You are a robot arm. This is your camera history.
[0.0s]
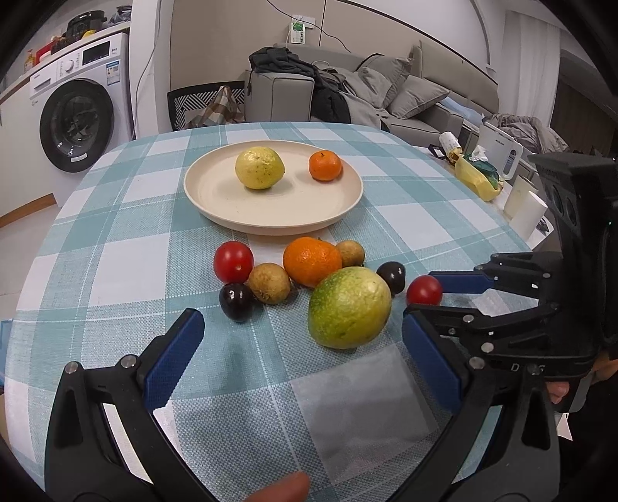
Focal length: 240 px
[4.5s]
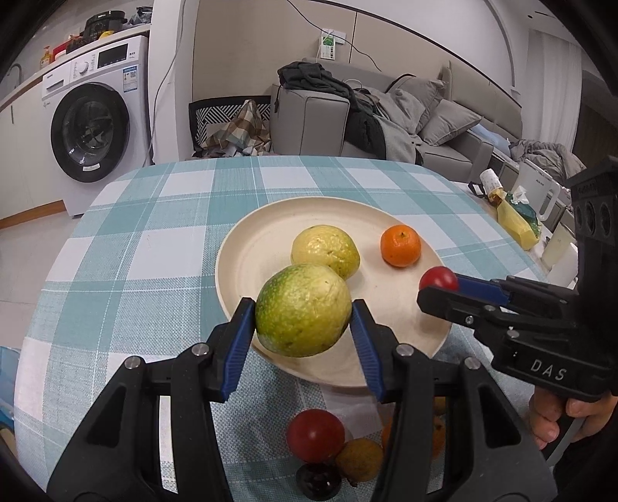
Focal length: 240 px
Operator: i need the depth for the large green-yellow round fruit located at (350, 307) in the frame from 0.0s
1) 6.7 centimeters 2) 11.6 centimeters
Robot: 2
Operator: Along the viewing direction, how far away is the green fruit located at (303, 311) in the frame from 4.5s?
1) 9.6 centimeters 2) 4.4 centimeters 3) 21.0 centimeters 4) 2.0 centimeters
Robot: 1
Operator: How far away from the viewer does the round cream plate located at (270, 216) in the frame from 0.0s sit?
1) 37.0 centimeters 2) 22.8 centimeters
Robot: 2
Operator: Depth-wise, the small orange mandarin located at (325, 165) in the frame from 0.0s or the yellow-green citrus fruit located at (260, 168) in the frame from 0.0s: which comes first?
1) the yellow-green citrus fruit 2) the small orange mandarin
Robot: 1
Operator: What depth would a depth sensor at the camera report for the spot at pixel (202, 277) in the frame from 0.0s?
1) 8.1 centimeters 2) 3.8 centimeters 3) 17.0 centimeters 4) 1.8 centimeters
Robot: 3
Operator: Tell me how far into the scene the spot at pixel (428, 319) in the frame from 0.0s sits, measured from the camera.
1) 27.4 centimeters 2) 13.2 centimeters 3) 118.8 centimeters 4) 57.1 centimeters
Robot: 2
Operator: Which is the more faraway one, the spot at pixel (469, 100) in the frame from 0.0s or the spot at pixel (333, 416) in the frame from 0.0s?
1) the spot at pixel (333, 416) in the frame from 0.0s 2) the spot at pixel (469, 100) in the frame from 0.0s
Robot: 2
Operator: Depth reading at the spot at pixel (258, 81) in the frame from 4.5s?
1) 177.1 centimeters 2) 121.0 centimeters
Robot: 2
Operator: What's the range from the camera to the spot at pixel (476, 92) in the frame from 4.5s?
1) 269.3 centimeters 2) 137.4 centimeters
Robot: 2
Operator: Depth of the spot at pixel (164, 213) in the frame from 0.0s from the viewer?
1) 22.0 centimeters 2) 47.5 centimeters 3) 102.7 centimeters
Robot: 1
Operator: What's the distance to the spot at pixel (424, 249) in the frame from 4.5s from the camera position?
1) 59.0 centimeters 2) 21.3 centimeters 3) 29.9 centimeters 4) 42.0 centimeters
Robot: 2
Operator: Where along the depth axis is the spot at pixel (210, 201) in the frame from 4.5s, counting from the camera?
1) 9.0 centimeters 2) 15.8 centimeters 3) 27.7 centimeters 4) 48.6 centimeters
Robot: 3
